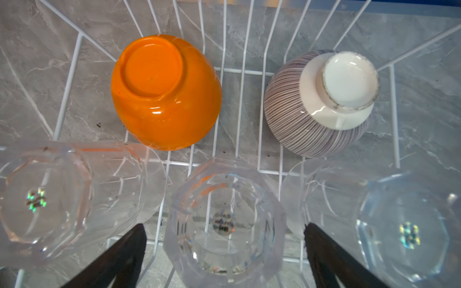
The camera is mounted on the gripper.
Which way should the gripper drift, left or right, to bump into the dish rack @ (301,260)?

Right.

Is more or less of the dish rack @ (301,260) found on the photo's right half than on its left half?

More.

